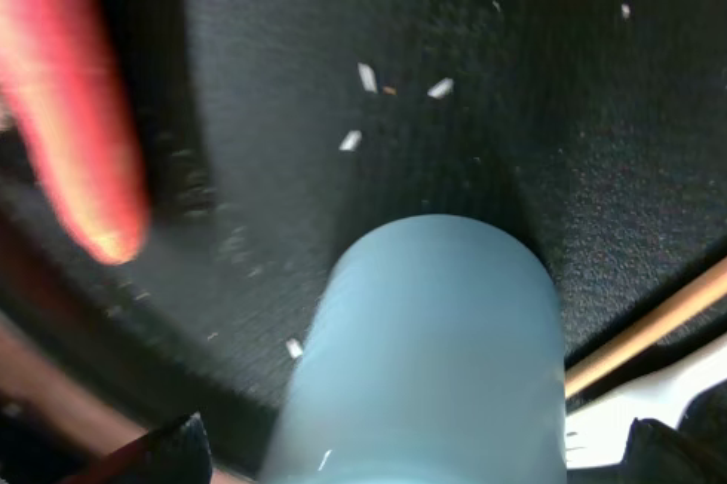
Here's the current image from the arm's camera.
gripper tip distance to the light blue cup (millimetres)	1
